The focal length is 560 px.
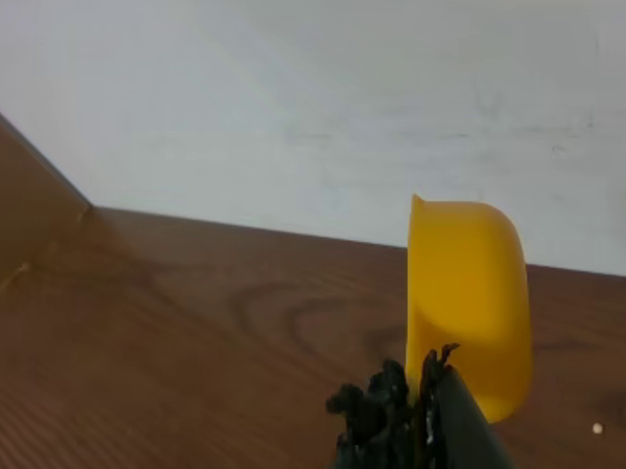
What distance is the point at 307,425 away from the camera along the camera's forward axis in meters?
0.46

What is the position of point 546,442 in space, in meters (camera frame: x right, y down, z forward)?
(0.152, 0.136, 0.345)

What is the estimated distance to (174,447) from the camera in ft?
1.70

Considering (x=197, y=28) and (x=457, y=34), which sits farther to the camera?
(x=197, y=28)

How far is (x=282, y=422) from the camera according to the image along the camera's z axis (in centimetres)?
47.5

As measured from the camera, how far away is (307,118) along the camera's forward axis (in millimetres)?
475

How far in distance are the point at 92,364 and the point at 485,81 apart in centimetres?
55.1

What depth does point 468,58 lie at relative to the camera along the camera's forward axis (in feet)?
1.10

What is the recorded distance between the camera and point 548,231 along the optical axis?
1.344 ft

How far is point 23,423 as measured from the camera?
664 millimetres

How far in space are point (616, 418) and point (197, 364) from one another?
39.8cm

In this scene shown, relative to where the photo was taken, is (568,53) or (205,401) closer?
(568,53)

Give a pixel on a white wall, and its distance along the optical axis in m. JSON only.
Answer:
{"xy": [543, 67], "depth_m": 0.310}

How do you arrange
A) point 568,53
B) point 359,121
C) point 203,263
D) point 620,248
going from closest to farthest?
1. point 568,53
2. point 620,248
3. point 359,121
4. point 203,263

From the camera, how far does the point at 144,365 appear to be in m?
0.63

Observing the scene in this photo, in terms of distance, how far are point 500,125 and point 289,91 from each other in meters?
0.18

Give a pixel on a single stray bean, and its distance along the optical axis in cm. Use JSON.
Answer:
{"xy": [597, 427], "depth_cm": 33.5}

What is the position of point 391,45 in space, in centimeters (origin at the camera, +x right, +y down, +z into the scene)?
(5.3, -12.7, 36.3)

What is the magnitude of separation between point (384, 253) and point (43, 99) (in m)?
0.52
